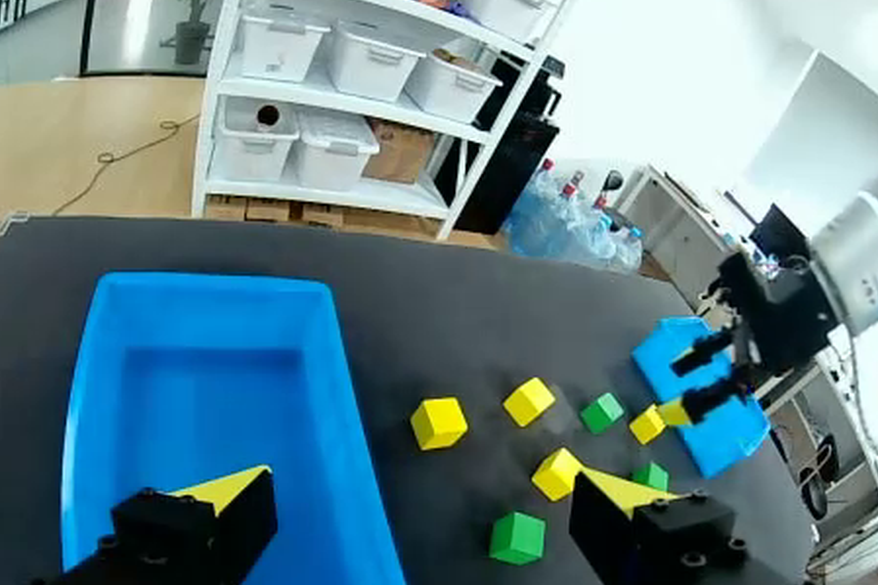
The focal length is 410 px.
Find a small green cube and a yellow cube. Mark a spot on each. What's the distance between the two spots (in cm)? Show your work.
Small green cube: at (652, 476), depth: about 35.4 cm
Yellow cube: at (439, 423), depth: about 30.6 cm
Gap in the image plane: about 23.7 cm
Depth gap = 35.4 - 30.6 = 4.8 cm
Total distance = sqrt(gap in the image plane^2 + depth gap^2) = sqrt(23.7^2 + 4.8^2) = 24.2 cm
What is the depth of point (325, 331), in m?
0.274
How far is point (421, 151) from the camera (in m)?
1.695
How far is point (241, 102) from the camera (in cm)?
120.8
